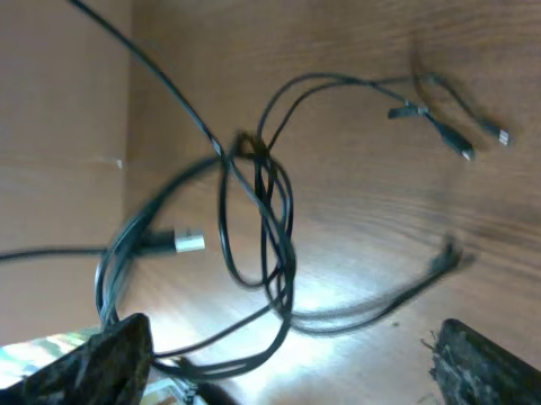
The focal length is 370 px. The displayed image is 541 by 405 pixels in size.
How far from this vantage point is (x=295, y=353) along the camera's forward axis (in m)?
0.433

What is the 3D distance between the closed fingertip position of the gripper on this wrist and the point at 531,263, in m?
0.225

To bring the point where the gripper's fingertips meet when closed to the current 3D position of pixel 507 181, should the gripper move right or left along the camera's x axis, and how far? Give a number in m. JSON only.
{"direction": "right", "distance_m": 0.163}

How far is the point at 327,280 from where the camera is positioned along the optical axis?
1.281 ft

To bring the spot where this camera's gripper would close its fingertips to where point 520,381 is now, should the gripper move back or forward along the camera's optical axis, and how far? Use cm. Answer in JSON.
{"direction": "back", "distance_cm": 3.5}

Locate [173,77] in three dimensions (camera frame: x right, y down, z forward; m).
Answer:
(-0.178, -0.232, 0.688)

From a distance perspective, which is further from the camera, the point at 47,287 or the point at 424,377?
the point at 47,287

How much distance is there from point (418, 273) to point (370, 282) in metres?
0.053

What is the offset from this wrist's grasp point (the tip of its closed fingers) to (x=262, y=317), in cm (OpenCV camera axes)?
(-1.7, 11.8, 39.0)

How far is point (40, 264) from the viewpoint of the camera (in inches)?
32.61

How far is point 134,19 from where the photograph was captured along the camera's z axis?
33.36 inches

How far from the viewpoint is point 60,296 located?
0.863 metres

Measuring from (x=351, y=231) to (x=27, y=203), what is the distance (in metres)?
0.729

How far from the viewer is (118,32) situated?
2.700 feet

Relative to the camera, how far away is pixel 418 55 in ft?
0.988

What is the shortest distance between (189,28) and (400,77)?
1.463ft

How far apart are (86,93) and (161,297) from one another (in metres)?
0.474

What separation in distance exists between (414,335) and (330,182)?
0.168 meters

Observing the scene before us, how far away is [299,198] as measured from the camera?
42.2 cm

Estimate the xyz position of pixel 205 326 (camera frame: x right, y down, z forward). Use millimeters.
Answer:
(-104, 203, 605)

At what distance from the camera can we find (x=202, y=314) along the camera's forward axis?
2.005ft

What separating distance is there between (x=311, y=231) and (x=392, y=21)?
8.80 inches

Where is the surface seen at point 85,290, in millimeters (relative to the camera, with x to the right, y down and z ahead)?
(-435, 209, 894)

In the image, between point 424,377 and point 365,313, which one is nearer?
point 424,377

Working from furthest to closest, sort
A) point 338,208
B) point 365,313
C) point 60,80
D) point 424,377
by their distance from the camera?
point 60,80
point 338,208
point 365,313
point 424,377

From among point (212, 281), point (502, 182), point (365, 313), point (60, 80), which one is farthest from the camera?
point (60, 80)

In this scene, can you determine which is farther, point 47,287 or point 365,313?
point 47,287
